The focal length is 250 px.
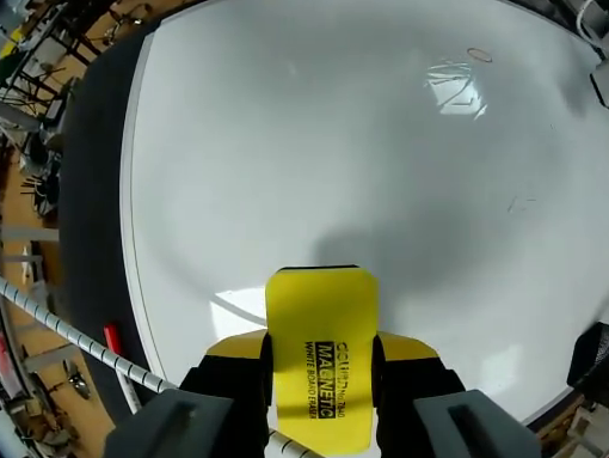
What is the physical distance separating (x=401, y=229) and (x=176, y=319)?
19.2 cm

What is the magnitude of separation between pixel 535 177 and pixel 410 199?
0.464 feet

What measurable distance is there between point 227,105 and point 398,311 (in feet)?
0.692

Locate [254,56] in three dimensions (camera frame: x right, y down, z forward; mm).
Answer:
(-48, -157, 189)

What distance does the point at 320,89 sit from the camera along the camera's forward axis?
7.11 inches

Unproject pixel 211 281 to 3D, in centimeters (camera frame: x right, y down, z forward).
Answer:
(-7.0, 4.0, 17.9)

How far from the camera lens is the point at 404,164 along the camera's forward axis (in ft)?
0.560

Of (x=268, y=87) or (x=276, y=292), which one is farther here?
(x=268, y=87)

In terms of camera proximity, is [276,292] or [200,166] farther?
[200,166]

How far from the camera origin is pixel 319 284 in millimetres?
98

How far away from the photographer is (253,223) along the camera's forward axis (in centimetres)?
17.9

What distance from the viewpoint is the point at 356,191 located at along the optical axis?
0.568ft

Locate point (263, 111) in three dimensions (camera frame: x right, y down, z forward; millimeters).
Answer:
(-34, -93, 184)

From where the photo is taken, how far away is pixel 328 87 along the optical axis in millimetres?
180

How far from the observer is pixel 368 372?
8.9cm

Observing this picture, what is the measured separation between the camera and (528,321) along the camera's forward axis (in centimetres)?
15.0

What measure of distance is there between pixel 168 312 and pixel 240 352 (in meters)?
0.140

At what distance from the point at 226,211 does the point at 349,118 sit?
11.6 centimetres

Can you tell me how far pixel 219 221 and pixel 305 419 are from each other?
143 mm

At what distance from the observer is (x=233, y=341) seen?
0.286ft
